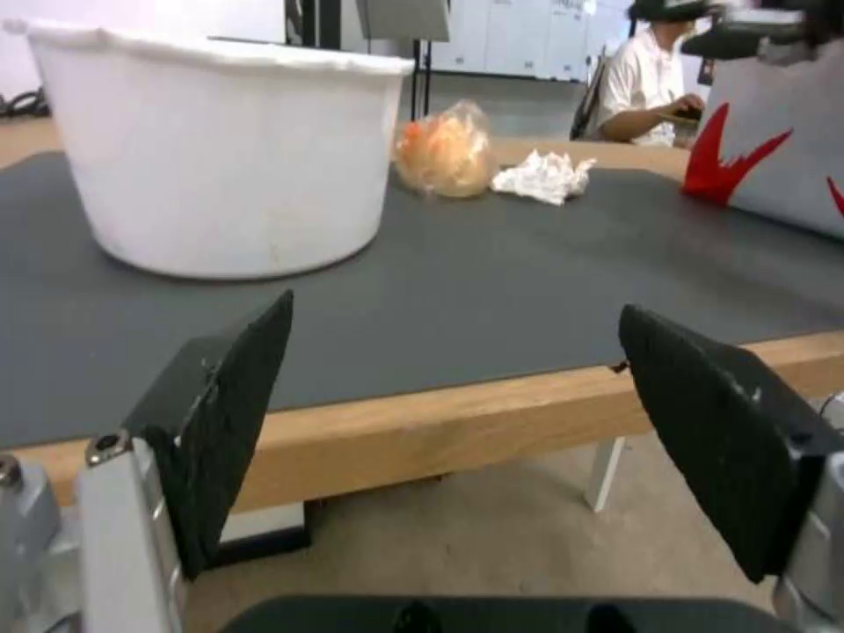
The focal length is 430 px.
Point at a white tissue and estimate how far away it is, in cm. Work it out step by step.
Position in the image: (546, 178)
Endpoints: (508, 169), (586, 184)
Size in the image = sqrt((586 - 508)**2 + (184 - 169)**2) = 79 px
Actual size ~ 8.6 cm
Distance from the camera = focal length * actual size / size in the image = 430 * 8.6 / 79 = 46.8 cm
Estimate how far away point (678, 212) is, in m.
0.457
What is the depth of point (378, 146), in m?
0.256
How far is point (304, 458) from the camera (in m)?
0.162
